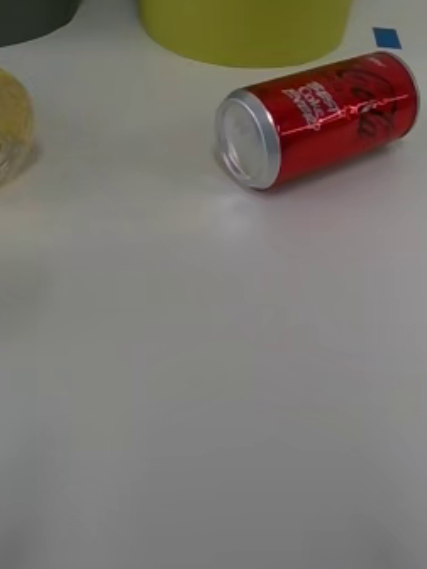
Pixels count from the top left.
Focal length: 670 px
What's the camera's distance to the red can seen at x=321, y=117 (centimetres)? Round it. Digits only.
33
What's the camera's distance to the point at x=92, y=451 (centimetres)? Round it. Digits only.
24
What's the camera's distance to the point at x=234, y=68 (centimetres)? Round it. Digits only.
45
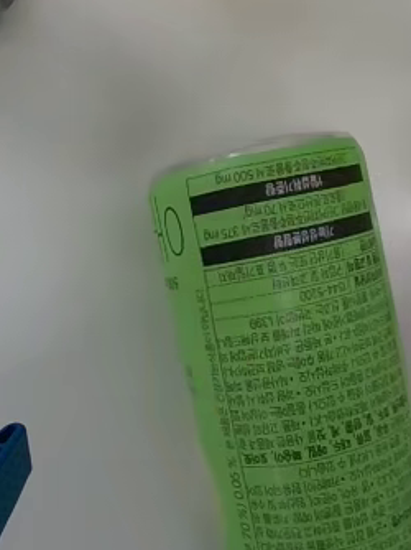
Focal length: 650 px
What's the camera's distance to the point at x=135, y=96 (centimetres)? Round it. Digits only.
21
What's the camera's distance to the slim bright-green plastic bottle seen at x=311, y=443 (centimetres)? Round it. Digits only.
16
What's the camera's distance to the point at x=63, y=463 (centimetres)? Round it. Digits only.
21
